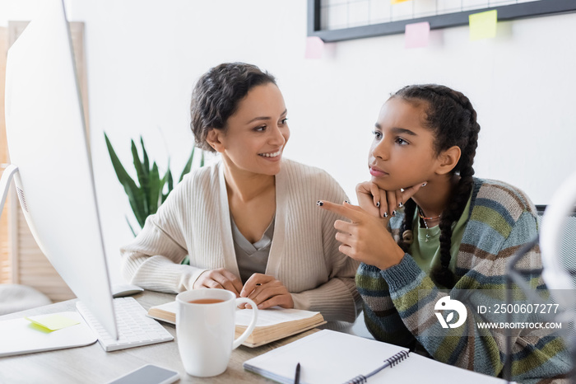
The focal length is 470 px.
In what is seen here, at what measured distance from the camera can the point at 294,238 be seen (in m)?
1.28

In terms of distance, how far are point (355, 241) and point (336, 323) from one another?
0.30m

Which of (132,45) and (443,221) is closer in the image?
(443,221)

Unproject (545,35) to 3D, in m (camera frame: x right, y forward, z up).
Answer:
(0.82, 1.50, 0.50)

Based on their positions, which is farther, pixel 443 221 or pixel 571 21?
pixel 571 21

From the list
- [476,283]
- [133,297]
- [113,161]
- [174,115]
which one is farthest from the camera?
[174,115]

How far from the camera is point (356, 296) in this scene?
125 cm

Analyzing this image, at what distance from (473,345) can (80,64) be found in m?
2.86

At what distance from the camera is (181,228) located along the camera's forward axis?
140 centimetres

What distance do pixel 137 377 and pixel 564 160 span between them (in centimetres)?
141

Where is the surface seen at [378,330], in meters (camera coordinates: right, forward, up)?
(0.22, 1.15, -0.34)

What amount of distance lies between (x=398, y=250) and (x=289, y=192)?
1.36 ft

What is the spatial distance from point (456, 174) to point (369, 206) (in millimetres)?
258

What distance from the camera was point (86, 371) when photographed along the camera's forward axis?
0.75 meters

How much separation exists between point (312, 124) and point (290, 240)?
0.94 m

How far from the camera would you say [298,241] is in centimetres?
128

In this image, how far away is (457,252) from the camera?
1067 millimetres

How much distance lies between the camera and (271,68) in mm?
2191

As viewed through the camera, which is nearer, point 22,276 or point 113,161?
point 113,161

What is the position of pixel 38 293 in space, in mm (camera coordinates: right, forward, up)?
(-1070, 2033, -436)

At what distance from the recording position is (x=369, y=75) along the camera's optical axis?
6.20 ft

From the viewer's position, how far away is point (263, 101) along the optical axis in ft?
4.28

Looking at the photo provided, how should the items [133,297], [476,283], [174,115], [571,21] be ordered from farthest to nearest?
[174,115], [571,21], [133,297], [476,283]
